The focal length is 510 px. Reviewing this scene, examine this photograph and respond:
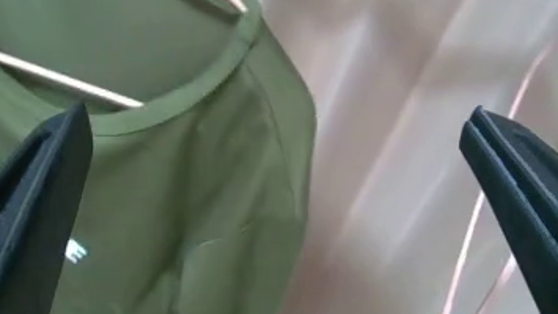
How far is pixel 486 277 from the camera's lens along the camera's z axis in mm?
744

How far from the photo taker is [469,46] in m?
0.60

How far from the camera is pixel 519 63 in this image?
0.58 metres

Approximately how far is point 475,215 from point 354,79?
0.24m

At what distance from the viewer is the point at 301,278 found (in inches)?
36.39

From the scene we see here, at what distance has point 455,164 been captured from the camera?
2.234ft

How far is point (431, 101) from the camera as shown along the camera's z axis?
0.65 meters

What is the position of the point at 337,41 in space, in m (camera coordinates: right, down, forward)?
(0.075, -0.150, 0.668)

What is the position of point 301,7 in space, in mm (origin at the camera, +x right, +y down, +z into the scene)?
(28, -196, 667)

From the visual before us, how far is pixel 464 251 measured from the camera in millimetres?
732

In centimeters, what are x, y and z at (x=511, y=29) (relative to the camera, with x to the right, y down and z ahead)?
(25.2, -14.0, 57.0)

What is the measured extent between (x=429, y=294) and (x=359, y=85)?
0.35m

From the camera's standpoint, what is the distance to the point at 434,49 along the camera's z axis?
0.62m

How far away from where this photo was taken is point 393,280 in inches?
32.44

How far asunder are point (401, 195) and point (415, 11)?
0.26m
